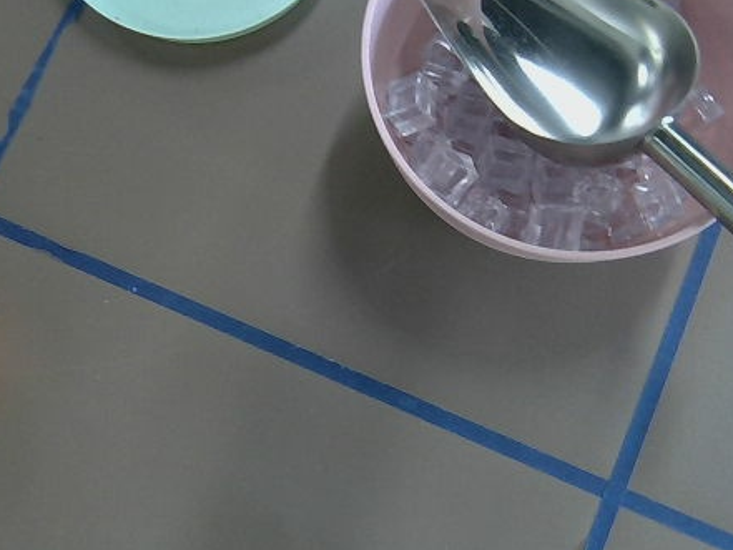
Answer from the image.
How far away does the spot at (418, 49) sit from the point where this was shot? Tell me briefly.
About 41.7 cm from the camera.
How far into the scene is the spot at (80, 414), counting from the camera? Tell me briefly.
Roughly 42.3 cm.
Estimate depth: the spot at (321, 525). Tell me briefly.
It's 40.9 cm away.
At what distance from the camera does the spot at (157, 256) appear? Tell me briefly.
Roughly 44.1 cm from the viewpoint.
